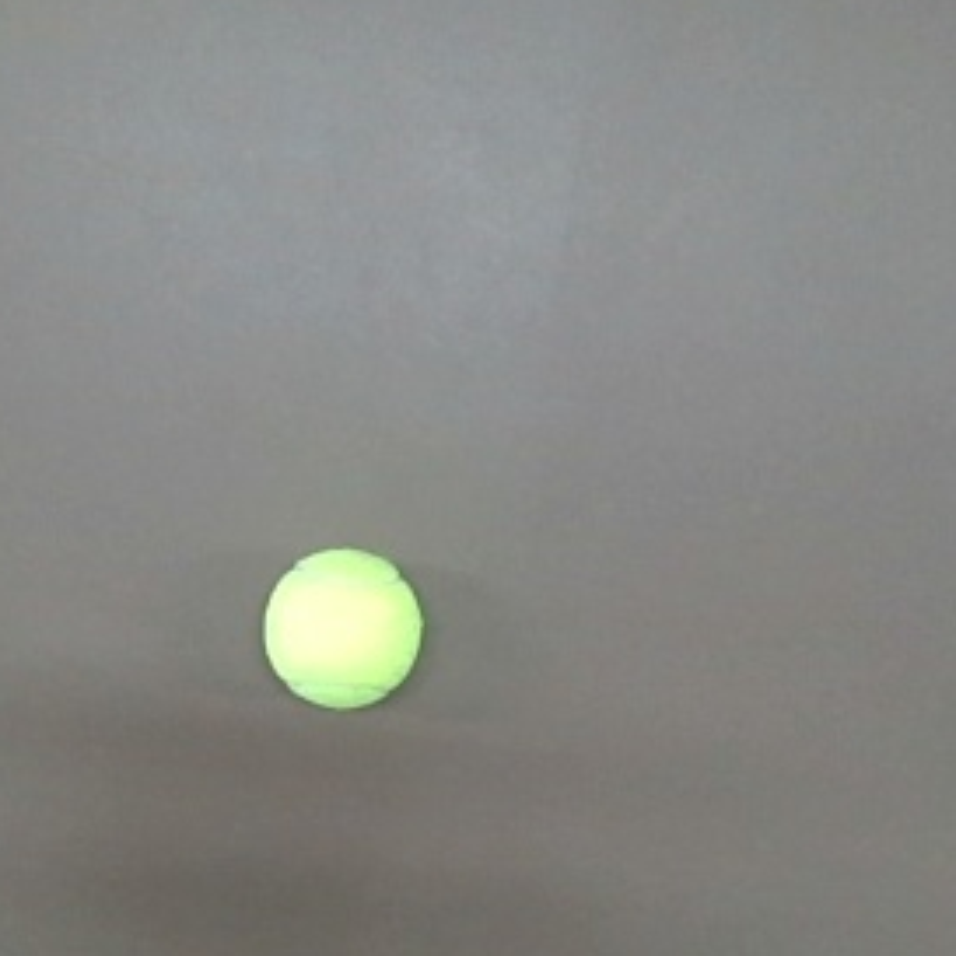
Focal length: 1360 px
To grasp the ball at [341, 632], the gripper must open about 6.6 cm.
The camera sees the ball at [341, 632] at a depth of 54.8 cm.
